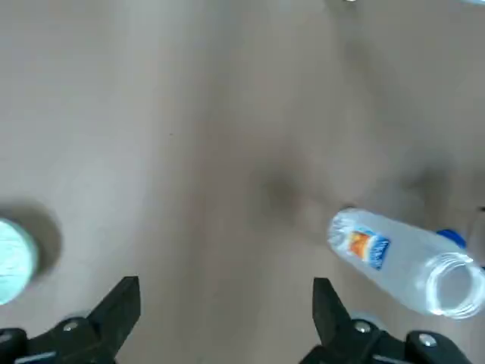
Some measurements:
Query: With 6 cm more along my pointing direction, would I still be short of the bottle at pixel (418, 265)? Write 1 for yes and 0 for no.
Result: 1
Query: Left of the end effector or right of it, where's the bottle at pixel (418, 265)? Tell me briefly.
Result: The bottle at pixel (418, 265) lies to the gripper's right.
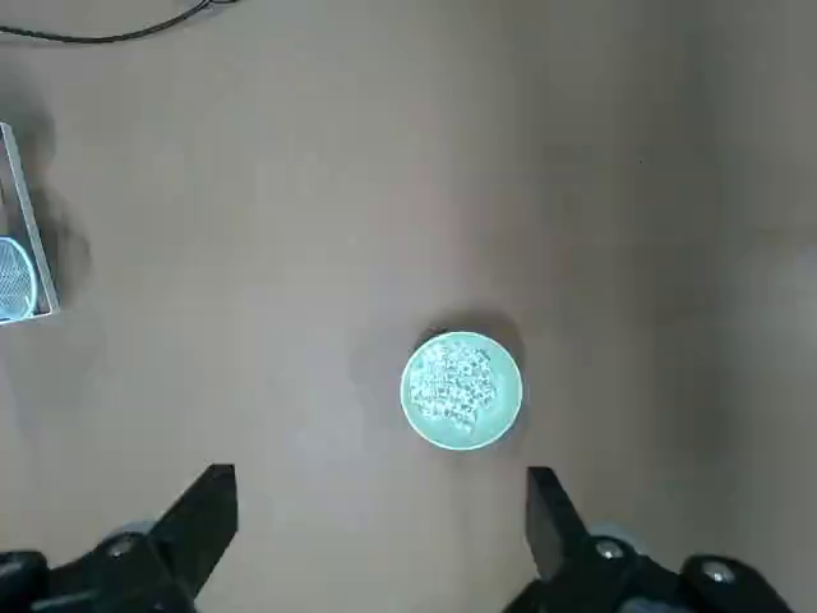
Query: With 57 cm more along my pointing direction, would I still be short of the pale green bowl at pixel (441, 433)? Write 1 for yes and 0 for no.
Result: 0
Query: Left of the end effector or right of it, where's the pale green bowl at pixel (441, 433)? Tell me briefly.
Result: The pale green bowl at pixel (441, 433) lies to the gripper's right.
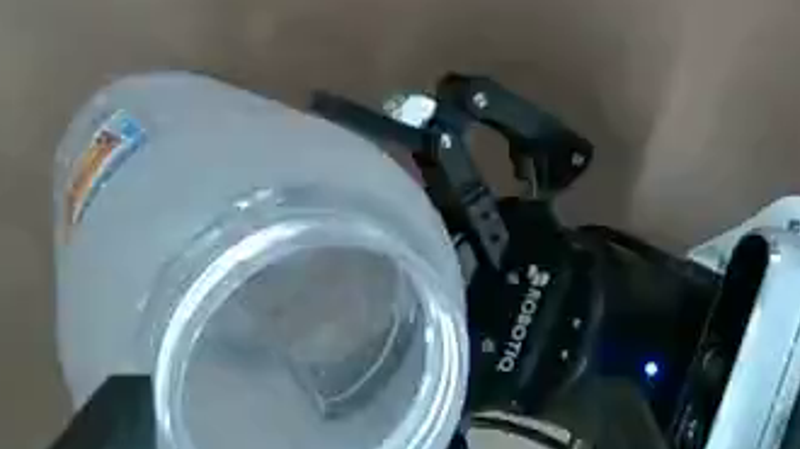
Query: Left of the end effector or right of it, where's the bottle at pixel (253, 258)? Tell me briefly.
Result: The bottle at pixel (253, 258) lies to the gripper's left.
